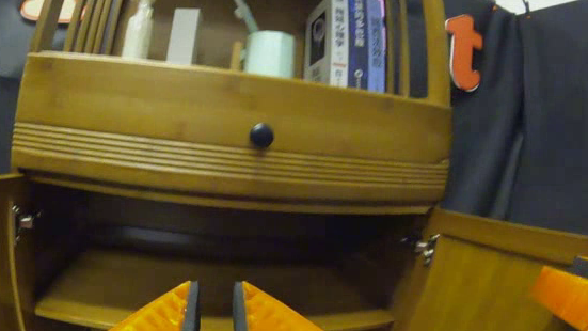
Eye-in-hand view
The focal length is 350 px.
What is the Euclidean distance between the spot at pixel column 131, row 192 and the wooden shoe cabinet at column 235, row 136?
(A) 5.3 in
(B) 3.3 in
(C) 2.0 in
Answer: (A)
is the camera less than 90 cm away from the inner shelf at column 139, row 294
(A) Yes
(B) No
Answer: (A)
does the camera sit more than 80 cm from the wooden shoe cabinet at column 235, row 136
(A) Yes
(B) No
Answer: (B)
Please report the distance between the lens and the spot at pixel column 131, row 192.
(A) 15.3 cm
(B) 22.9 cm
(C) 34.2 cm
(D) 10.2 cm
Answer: (C)
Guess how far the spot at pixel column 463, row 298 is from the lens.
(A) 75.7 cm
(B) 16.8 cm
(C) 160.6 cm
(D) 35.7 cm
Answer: (D)
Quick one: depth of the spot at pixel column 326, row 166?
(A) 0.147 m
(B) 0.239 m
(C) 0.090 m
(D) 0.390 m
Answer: (D)
